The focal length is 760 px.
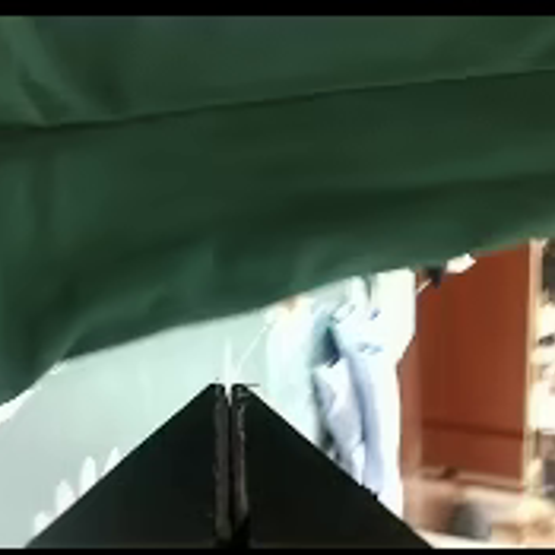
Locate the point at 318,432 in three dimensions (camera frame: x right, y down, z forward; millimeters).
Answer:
(40, 150, 735)

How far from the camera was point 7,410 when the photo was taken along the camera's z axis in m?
0.309

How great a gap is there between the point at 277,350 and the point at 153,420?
0.207 metres

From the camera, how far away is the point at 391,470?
794mm

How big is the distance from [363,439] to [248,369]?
0.767 feet

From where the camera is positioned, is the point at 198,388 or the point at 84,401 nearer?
the point at 84,401

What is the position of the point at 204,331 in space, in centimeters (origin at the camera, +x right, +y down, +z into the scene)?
(-4.7, 3.5, 48.6)

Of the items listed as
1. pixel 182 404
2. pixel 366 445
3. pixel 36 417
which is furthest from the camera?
pixel 366 445

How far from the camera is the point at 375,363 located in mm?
734

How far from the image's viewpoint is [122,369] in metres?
0.393

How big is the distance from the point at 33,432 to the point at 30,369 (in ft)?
0.109

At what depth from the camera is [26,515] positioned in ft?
1.060

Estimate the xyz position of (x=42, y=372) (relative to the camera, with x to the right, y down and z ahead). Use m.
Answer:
(-0.101, 0.041, 0.323)

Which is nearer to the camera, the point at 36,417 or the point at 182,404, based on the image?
the point at 36,417

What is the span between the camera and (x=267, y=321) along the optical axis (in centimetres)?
59.7

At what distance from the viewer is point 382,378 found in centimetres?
74.4

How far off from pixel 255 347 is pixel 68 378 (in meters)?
0.239

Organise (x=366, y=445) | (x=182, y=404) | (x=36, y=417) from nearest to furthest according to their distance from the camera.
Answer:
(x=36, y=417)
(x=182, y=404)
(x=366, y=445)

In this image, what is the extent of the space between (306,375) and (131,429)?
0.311m

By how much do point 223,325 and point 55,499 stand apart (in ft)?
0.646

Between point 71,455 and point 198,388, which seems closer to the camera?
point 71,455

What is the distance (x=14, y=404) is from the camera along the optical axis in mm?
313

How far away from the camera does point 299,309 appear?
0.669 m
